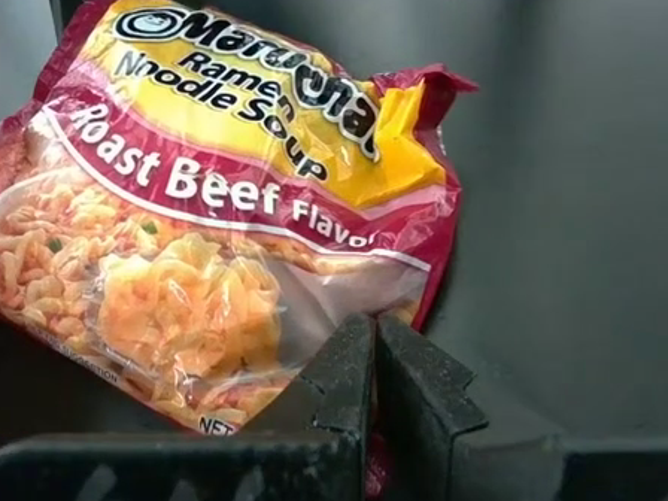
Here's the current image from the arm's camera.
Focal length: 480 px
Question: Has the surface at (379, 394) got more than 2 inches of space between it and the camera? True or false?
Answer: true

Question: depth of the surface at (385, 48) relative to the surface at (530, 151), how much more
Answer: approximately 1.3 inches

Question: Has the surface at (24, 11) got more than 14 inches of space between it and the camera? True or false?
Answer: false

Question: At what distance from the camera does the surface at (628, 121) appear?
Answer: approximately 5.9 inches

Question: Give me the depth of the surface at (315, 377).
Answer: approximately 2.9 inches

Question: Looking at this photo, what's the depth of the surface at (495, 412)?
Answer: approximately 2.5 inches

